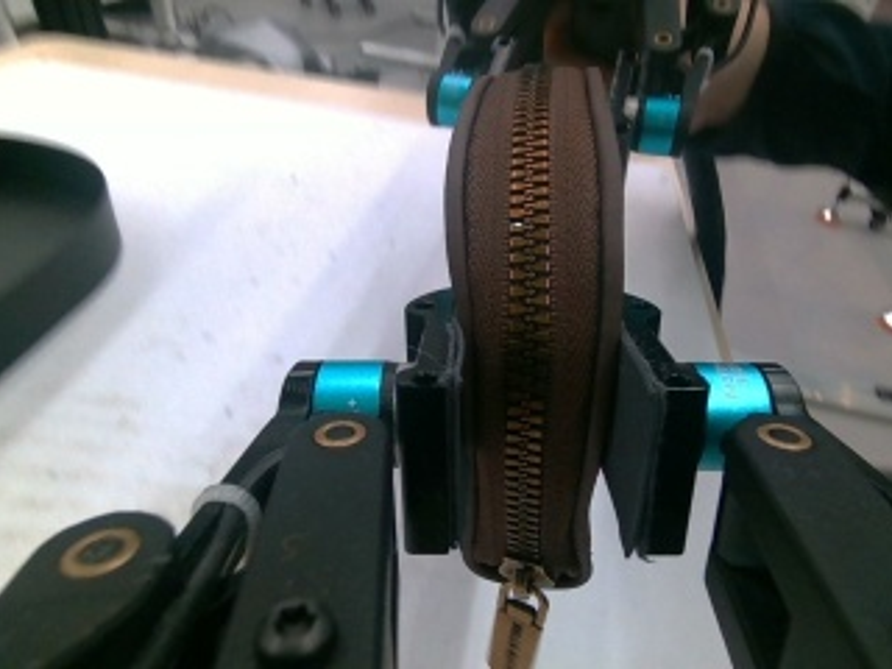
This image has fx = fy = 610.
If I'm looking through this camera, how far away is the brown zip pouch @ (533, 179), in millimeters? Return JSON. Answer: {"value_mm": 87}
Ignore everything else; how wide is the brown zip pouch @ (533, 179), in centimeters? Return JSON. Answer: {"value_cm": 2}
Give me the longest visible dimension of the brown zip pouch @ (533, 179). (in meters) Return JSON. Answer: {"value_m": 0.08}
